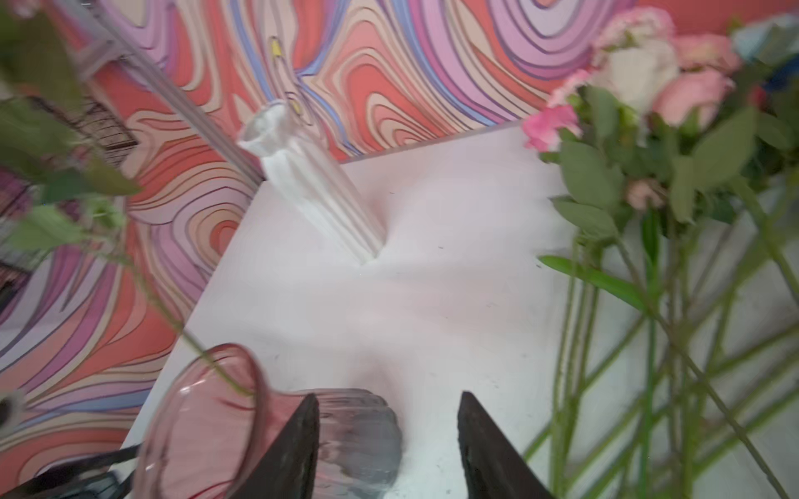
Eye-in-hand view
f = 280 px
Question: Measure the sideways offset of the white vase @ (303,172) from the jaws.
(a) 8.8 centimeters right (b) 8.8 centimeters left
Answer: (b) 8.8 centimeters left

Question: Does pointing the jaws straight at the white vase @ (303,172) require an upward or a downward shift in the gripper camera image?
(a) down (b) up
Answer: (b) up

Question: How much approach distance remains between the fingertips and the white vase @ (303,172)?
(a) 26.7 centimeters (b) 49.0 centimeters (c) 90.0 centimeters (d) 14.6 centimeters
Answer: (a) 26.7 centimeters

